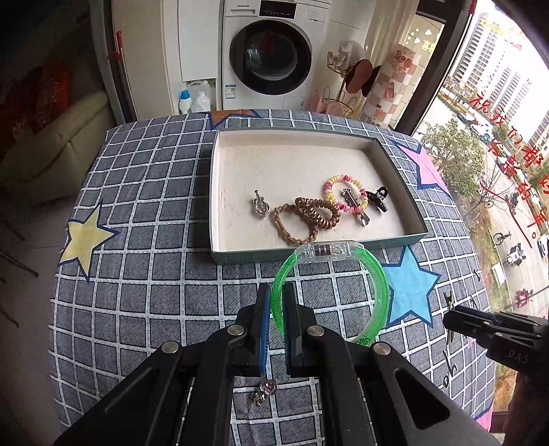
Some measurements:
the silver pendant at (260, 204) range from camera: 0.268 metres
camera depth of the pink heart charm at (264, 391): 0.168 metres
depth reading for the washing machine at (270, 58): 0.884 metres
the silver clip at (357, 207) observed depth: 0.272 metres
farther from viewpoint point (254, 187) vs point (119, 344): point (254, 187)
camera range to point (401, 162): 0.377 metres
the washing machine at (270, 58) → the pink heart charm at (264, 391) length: 1.352 metres
